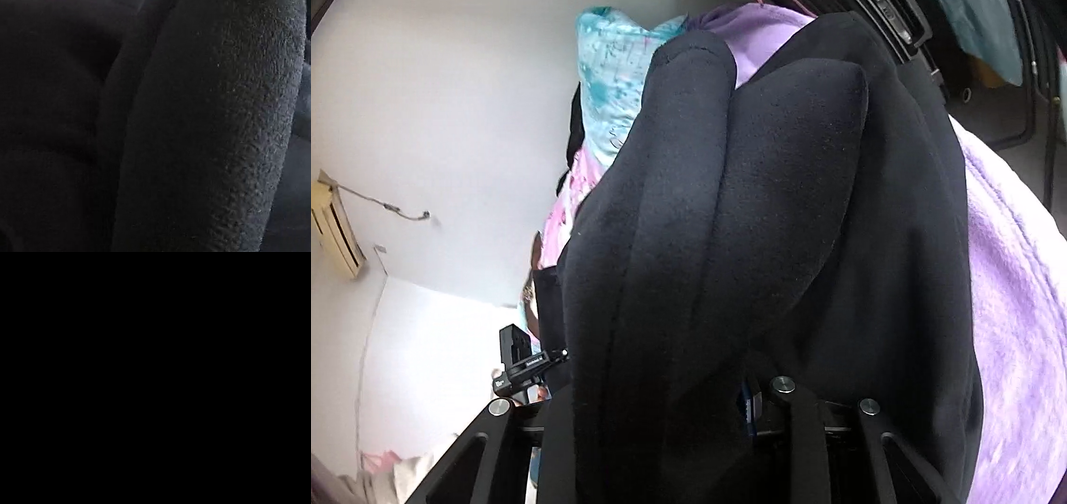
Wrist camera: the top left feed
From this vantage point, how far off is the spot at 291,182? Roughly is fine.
The depth is 17 centimeters.
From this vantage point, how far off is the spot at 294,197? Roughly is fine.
The depth is 17 centimeters.
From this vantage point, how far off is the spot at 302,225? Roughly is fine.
The depth is 16 centimeters.
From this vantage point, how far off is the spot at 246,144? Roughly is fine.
The depth is 6 centimeters.
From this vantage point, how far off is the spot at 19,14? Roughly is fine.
The depth is 10 centimeters.
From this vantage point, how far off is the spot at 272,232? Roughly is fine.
The depth is 16 centimeters.
